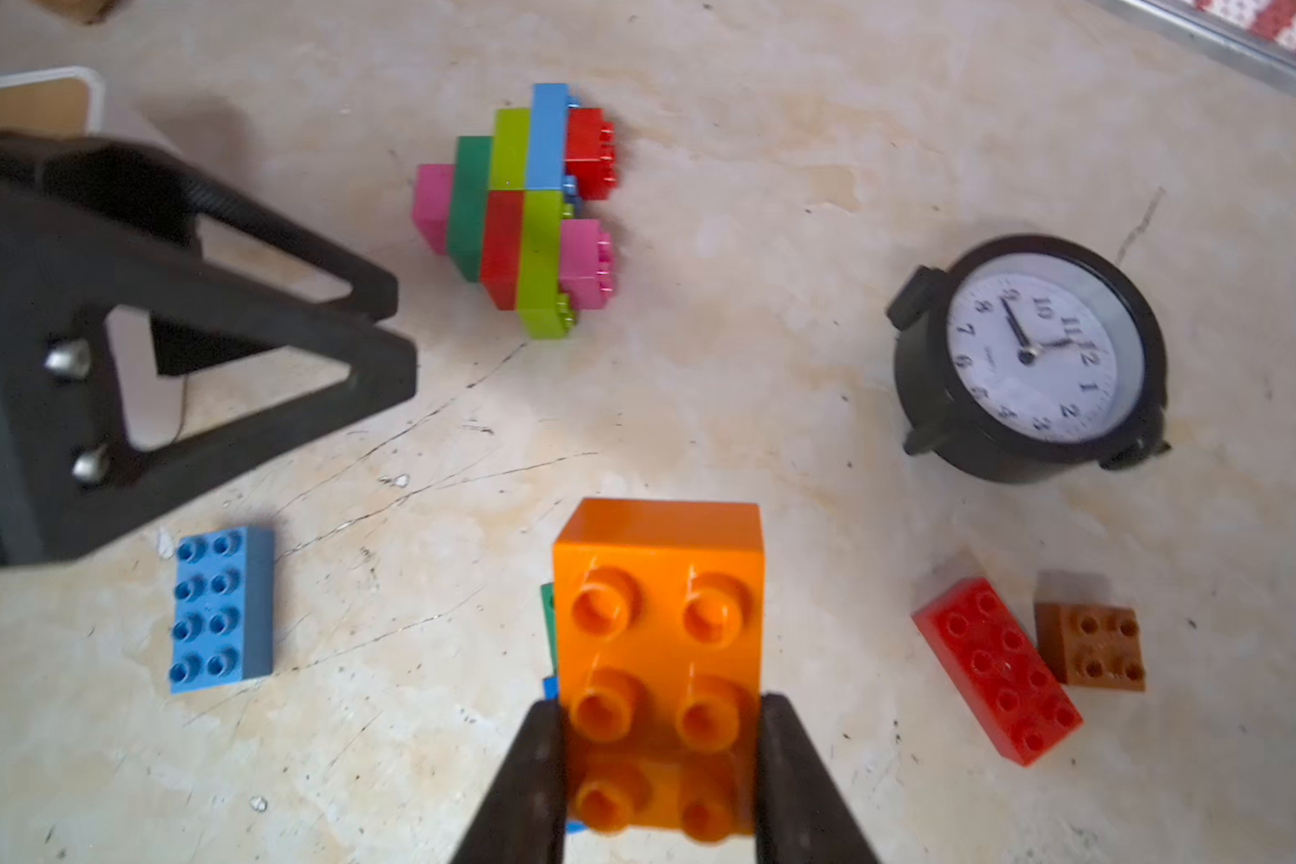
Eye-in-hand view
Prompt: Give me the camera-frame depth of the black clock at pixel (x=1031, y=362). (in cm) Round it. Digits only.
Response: 27

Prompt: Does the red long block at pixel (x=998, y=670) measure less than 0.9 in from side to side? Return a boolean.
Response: false

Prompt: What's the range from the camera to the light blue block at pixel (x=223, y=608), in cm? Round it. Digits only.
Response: 25

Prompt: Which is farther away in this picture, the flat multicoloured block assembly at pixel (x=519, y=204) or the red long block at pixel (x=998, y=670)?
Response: flat multicoloured block assembly

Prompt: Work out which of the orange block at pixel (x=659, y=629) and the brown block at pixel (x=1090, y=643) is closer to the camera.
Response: orange block

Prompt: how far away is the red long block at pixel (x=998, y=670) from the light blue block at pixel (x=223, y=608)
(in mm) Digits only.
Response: 341

